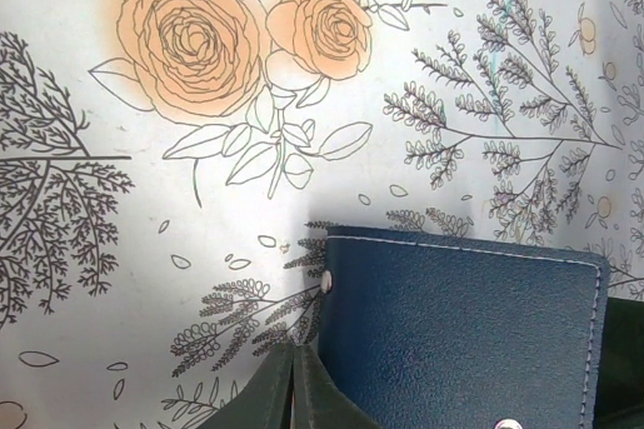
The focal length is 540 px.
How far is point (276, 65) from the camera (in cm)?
14.6
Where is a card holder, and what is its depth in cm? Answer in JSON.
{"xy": [459, 345], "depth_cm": 14.4}
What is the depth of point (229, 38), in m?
0.139
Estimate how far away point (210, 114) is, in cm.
13.8
